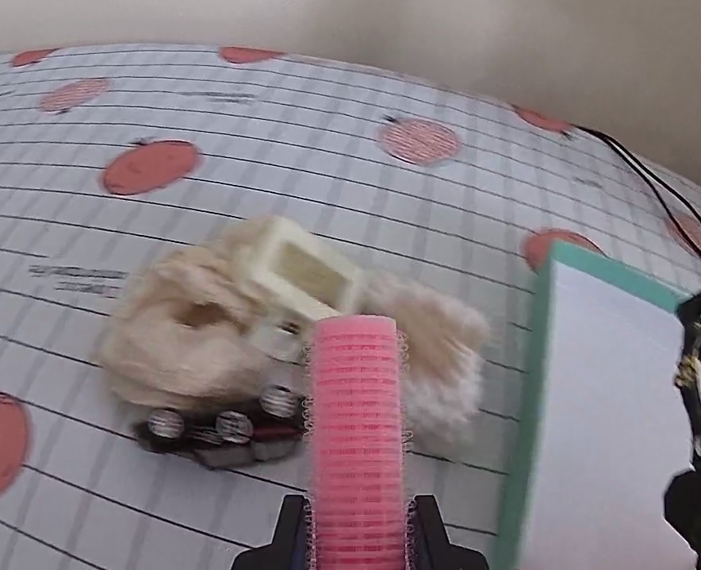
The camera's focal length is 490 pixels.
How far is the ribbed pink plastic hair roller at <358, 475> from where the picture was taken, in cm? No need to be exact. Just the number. 10
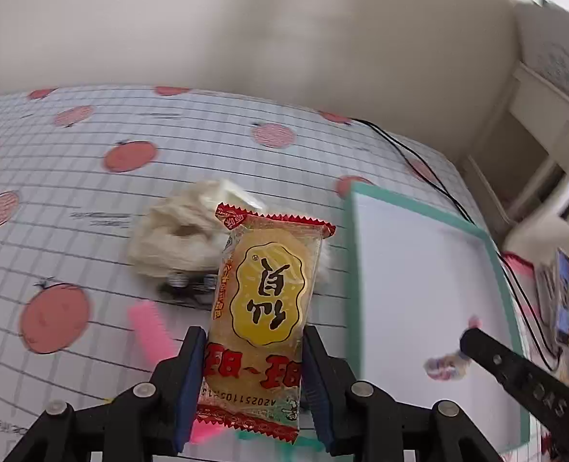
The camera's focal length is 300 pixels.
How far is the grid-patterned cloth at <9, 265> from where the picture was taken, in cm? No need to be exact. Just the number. 19
